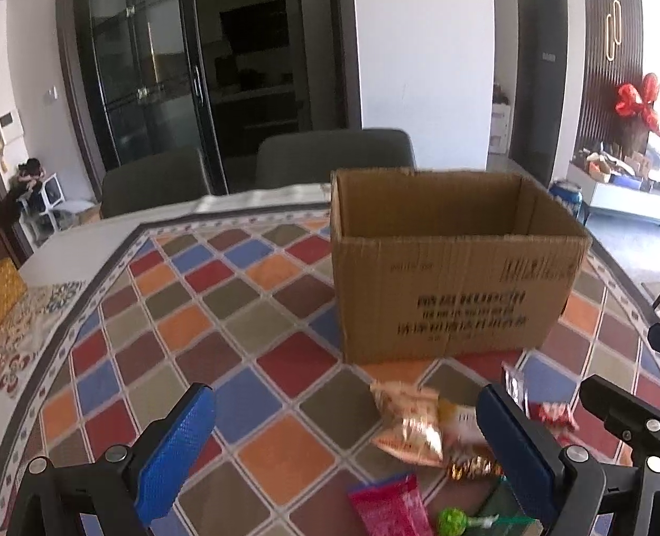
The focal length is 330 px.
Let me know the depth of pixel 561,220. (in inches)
I'd say 10.4 in.

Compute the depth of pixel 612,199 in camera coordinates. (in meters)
Maybe 1.650 m.

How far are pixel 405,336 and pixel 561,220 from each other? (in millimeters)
About 201 mm.

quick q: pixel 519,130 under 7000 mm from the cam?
yep

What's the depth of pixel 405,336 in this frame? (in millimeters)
290 mm.

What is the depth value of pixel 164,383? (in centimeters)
That's 31.9 cm.

